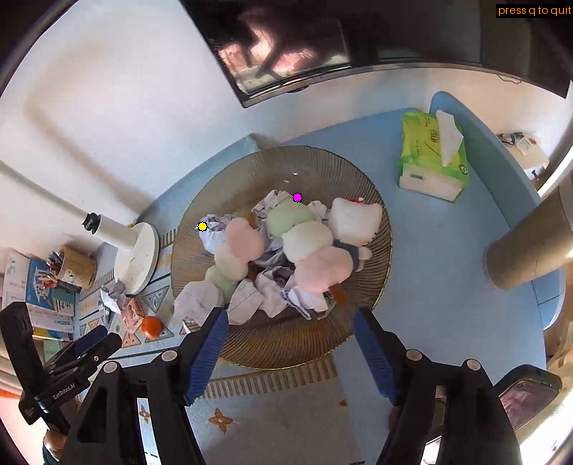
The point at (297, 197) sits 29.1 cm from the camera.
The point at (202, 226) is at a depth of 26.5 cm.
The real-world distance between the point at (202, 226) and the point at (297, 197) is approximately 13.0 cm.
